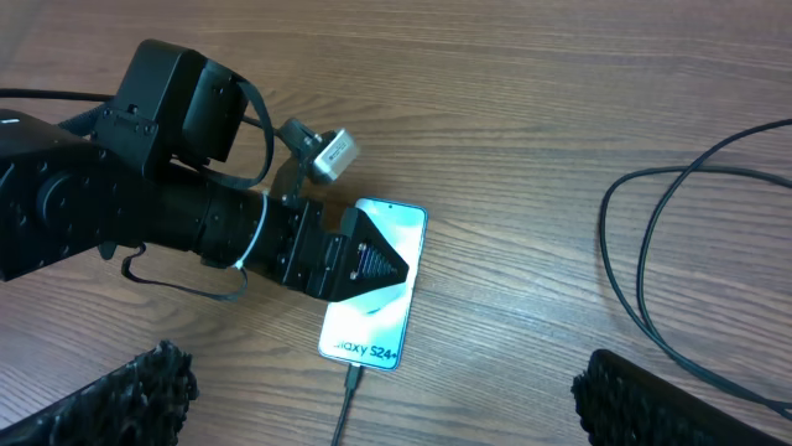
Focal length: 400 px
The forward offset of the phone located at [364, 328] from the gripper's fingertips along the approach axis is 23 cm.
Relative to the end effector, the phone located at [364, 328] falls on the left.
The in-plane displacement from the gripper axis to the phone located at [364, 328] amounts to 3 cm left and 18 cm down.
